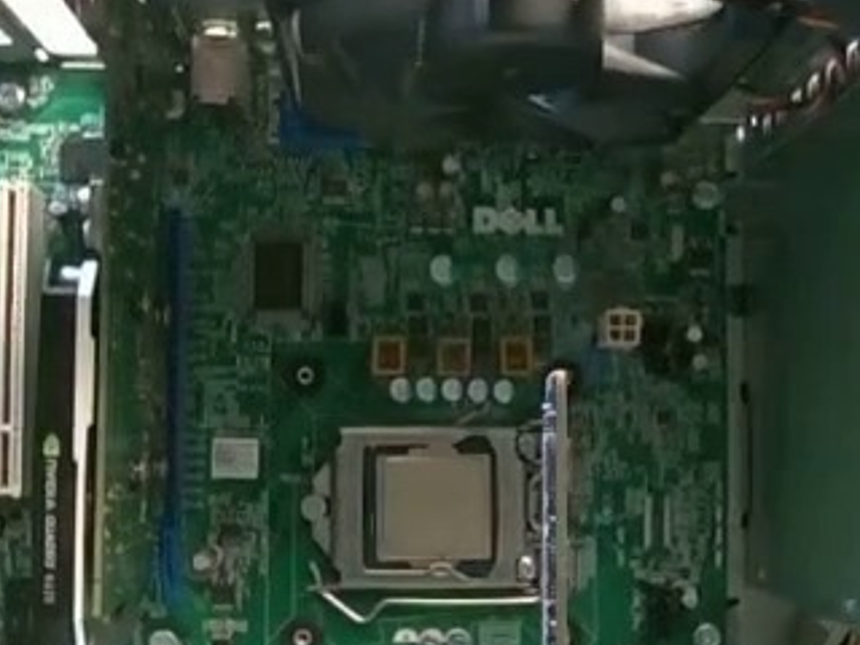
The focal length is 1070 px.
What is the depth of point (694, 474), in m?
0.319
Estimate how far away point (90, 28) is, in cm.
23.9
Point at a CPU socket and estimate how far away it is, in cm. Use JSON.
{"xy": [420, 506], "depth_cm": 30.5}
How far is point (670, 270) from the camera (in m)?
0.321
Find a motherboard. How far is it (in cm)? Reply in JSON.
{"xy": [205, 627], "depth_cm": 30.3}
